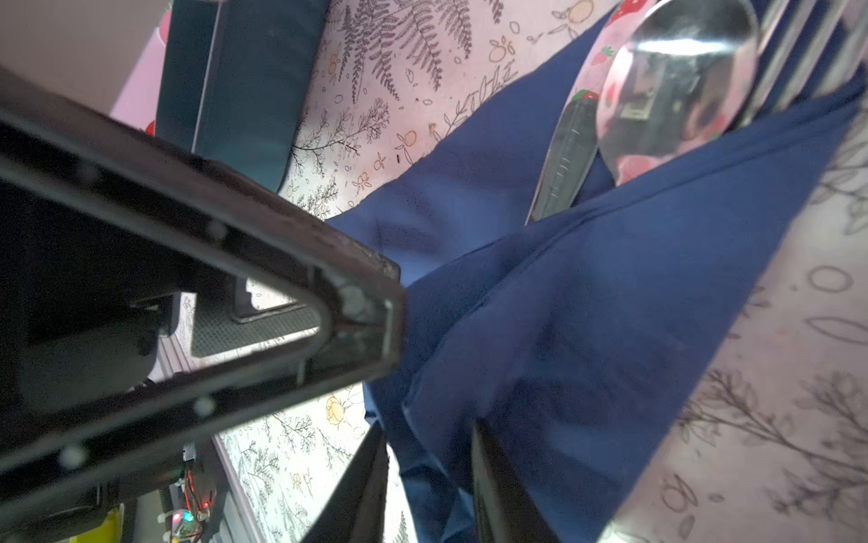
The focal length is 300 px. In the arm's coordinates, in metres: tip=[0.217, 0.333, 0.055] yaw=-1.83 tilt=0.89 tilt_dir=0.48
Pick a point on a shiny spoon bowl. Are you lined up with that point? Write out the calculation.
Shiny spoon bowl: at (676, 87)
Going straight down, the gripper lands at: (490, 406)
Gap right in the picture ≈ 0.069 m
Gap up in the picture ≈ 0.091 m
Picture right, in the arm's axes = (cos(yaw), sin(yaw)) = (cos(-1.83), sin(-1.83)) = (-0.256, -0.967)
Picture up, in the arm's axes = (-sin(yaw), cos(yaw)) = (0.967, -0.256)
Move = gap right * picture right + gap up * picture up = 0.069 * (-0.256, -0.967) + 0.091 * (0.967, -0.256) = (0.070, -0.090) m
New position = tip + move = (0.217, 0.333) + (0.070, -0.090) = (0.287, 0.243) m
Distance to move = sqrt(0.070^2 + (-0.090)^2) = 0.114 m
Lined up (within 0.02 m)? 0.114 >= 0.02, so no
